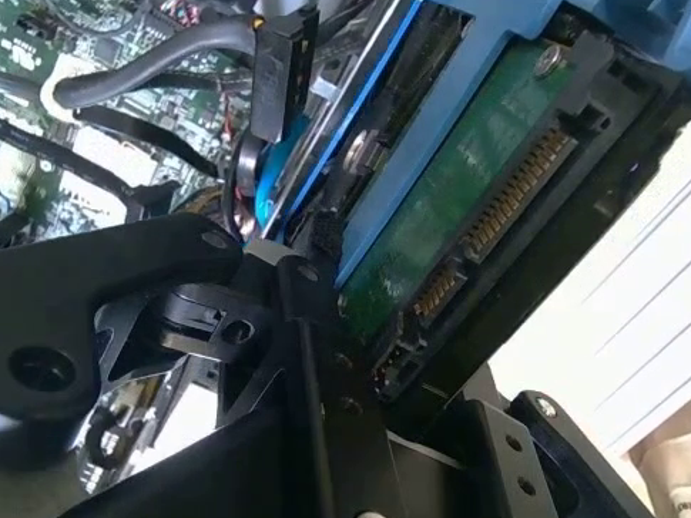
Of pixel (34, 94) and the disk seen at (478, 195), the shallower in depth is the disk seen at (478, 195).
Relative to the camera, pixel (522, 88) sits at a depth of 3.9in.
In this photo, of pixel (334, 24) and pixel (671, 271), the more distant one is pixel (671, 271).
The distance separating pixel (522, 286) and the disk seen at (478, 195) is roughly 0.7in.
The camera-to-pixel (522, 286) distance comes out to 3.6in.
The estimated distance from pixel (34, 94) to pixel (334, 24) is 4.3in.
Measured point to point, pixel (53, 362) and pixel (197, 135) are 10.6in apart.
